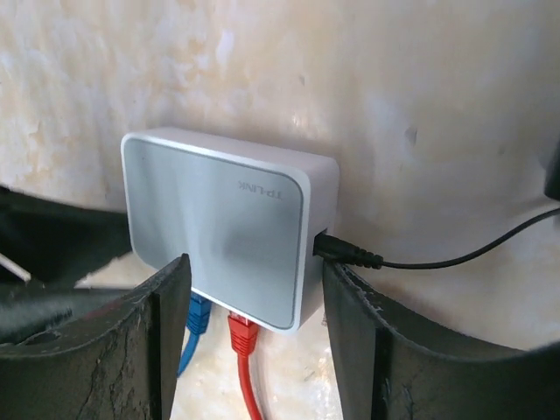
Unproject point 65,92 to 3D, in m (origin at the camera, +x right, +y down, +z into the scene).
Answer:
(-0.135, -0.074, 0.231)

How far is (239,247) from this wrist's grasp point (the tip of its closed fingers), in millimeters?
10

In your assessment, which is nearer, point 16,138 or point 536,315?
point 536,315

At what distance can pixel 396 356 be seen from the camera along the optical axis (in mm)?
69

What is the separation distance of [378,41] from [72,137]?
20.6 centimetres

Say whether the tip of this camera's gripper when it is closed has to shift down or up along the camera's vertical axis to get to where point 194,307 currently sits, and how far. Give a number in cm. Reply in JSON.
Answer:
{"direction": "down", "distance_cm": 3.1}

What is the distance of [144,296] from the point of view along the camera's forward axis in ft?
0.32

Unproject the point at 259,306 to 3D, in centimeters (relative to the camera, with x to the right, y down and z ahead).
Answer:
(-0.8, 3.9, 15.3)

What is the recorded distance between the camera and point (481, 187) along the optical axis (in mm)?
116

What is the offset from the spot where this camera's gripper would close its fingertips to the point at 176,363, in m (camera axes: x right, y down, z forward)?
(-0.024, 0.029, -0.027)

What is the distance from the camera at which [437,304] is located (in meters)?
0.13

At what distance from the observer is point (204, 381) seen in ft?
0.77

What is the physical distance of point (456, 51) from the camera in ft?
0.36

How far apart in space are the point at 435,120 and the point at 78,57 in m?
0.20

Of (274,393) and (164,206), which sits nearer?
(164,206)

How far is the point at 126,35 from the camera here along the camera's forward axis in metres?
0.18

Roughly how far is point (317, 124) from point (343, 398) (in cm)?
9.2

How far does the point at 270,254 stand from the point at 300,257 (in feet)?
0.04

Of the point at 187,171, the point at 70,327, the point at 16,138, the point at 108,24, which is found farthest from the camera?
the point at 16,138

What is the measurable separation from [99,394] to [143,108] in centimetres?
15.9

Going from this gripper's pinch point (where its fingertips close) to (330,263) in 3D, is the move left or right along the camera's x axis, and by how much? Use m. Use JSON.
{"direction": "right", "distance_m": 0.027}

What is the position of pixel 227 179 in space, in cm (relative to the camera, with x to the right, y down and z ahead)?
(-2.0, -1.1, 14.3)

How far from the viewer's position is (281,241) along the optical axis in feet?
0.45

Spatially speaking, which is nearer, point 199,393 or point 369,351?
point 369,351

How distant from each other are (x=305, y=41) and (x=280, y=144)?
0.128 feet

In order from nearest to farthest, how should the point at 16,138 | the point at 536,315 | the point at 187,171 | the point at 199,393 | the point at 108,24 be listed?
the point at 536,315, the point at 187,171, the point at 108,24, the point at 199,393, the point at 16,138

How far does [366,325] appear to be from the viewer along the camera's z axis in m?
0.09
